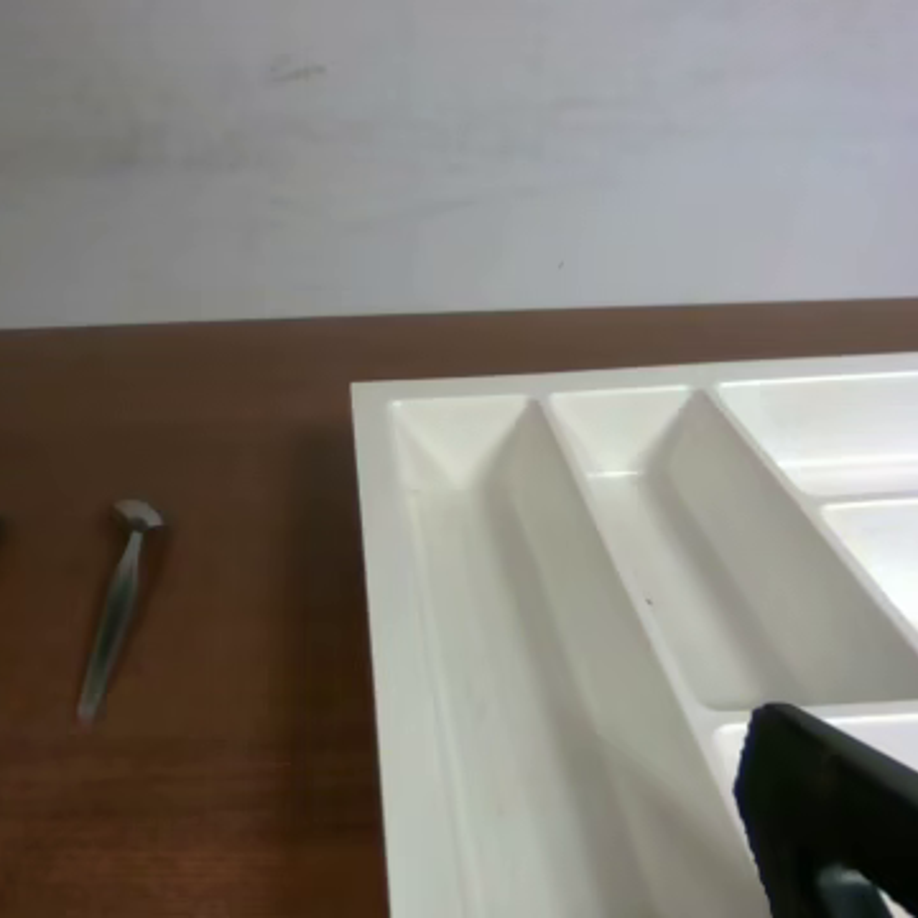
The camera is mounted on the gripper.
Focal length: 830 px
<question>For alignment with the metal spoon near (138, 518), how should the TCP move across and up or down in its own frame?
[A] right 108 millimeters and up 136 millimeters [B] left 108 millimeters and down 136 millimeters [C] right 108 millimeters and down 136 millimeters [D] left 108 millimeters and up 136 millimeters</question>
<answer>B</answer>
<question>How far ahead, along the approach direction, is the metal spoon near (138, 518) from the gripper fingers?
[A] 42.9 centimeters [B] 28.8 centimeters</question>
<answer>B</answer>
